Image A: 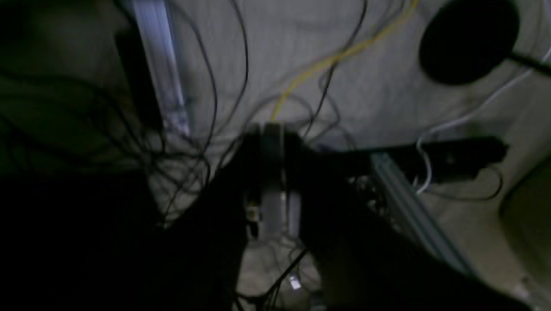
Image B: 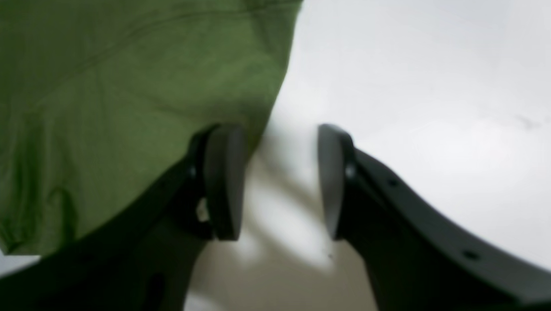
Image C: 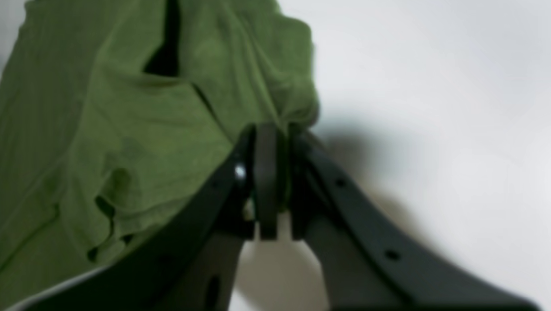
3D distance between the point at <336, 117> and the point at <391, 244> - 7.2 centimeters
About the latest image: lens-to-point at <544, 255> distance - 8.2 centimeters
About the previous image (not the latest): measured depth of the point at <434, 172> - 11.0 centimeters
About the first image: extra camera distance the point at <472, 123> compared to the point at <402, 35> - 7.3 centimeters
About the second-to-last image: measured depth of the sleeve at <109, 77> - 16.5 centimeters
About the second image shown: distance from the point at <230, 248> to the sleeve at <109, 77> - 12.4 centimeters
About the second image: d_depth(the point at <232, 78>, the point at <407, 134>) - 2.5 centimeters
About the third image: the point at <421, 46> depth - 10.2 centimeters
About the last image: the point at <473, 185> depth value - 9.3 centimeters
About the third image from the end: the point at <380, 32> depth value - 27.6 centimeters
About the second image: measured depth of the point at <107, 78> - 16.6 centimeters
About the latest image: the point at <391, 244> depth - 5.9 centimeters
